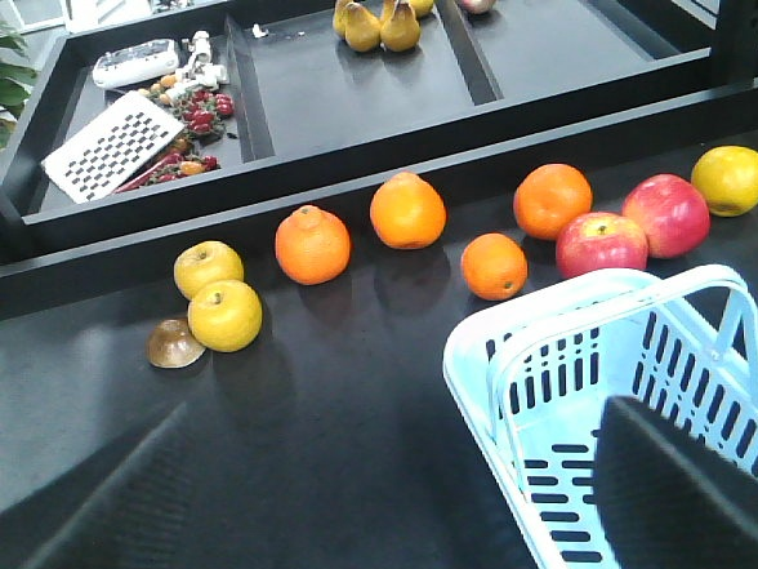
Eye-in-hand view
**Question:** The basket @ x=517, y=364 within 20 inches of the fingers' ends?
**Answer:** yes

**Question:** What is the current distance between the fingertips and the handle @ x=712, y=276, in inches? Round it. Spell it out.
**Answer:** thirteen inches

